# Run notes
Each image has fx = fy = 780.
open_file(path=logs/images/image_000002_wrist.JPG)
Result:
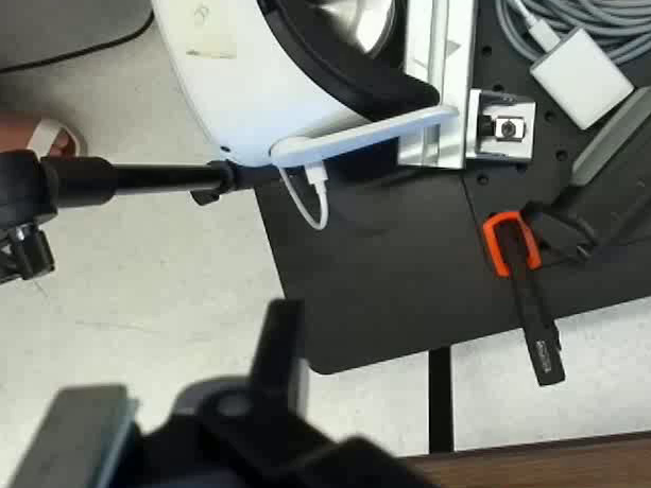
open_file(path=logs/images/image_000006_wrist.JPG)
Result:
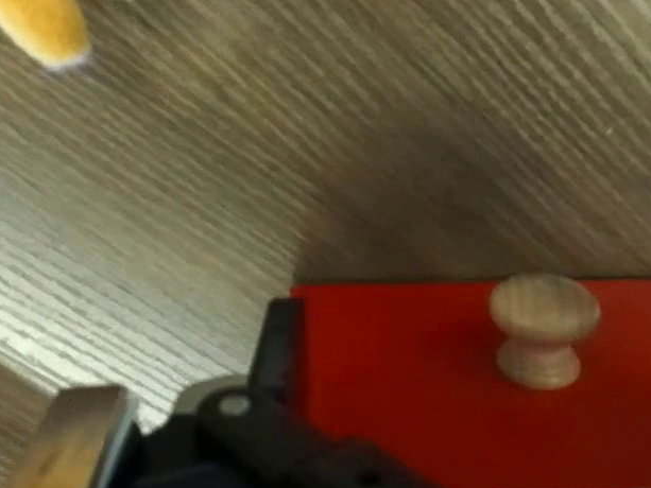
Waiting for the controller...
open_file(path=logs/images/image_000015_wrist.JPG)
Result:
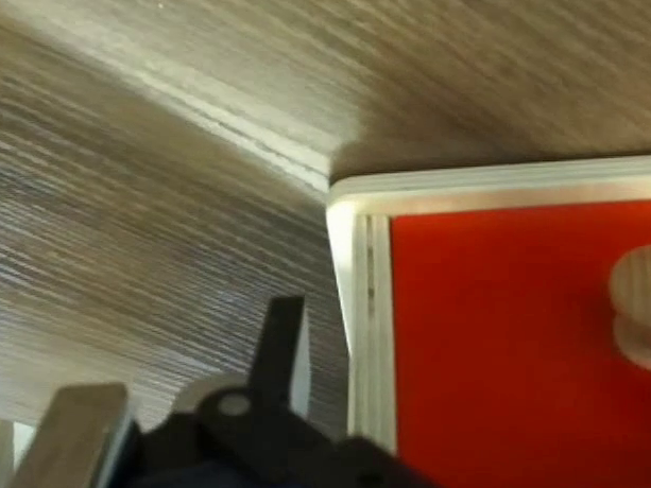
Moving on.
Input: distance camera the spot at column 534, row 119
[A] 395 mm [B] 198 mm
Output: B
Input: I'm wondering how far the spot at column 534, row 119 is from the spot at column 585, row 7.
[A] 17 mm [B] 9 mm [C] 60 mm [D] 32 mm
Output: D
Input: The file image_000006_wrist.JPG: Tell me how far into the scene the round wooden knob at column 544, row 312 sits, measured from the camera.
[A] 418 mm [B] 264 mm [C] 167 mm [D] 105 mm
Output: C
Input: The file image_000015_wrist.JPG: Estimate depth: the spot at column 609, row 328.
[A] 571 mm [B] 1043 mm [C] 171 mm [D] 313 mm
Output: C
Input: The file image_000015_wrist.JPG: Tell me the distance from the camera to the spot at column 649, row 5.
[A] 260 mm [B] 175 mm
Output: B
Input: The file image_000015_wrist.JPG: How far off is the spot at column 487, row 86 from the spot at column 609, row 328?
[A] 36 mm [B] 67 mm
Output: B
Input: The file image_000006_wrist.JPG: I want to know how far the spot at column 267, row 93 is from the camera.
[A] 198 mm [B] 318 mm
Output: A
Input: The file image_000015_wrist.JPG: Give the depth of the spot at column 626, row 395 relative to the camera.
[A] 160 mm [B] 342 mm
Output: A
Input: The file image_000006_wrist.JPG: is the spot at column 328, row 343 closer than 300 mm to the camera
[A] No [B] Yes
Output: B
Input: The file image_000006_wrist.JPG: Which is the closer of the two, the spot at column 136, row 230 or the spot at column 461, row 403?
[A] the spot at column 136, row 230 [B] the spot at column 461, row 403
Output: B
